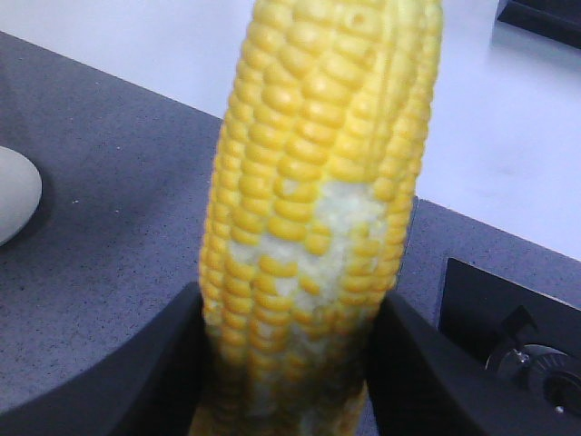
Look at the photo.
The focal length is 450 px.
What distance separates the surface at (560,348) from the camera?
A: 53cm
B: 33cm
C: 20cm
A
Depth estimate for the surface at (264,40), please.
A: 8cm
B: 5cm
A
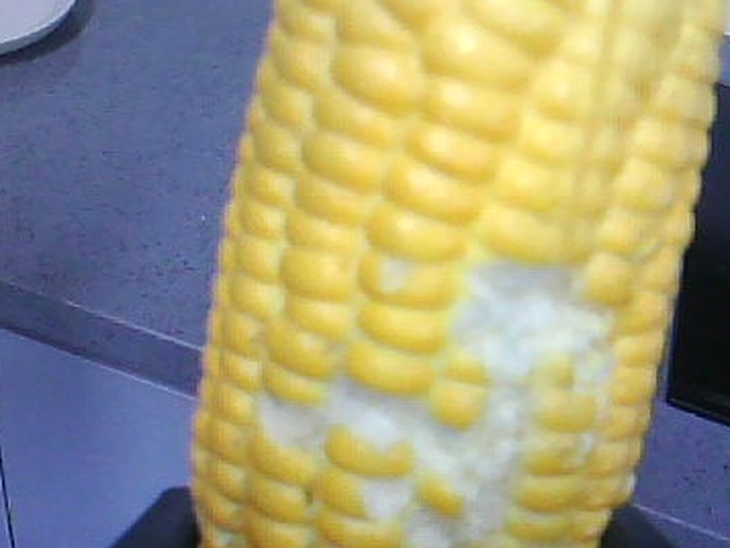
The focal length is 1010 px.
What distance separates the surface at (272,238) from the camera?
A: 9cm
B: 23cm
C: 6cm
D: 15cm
A
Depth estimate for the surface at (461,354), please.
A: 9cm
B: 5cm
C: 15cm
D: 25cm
A
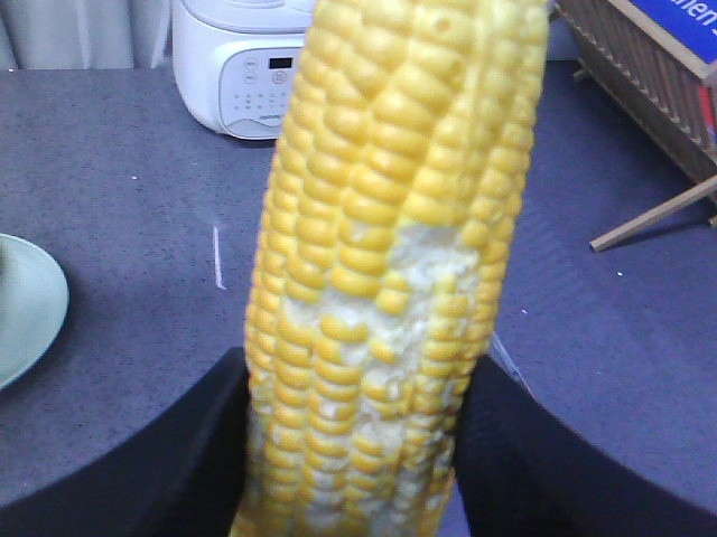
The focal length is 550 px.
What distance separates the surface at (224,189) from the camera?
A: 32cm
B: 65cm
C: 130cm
B
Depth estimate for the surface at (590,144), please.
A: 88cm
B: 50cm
A
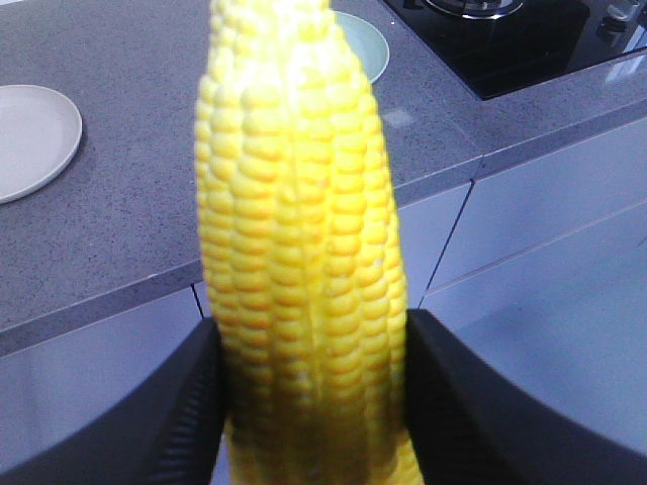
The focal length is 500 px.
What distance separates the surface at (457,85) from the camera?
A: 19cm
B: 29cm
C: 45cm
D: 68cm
D
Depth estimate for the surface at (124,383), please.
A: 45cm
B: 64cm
B
